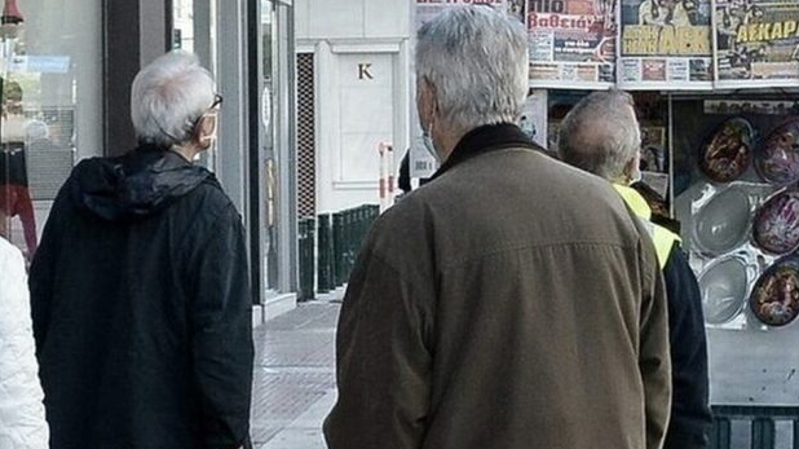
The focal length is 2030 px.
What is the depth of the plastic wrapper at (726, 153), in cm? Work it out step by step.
Opposite edges: (727, 118), (727, 182)
True size ≈ 22.5 cm
Apparent size = 182 - 118 = 64 px
Distance from the camera = focal length × true size / apparent size = 2030 × 22.5 / 64 = 713.7 cm
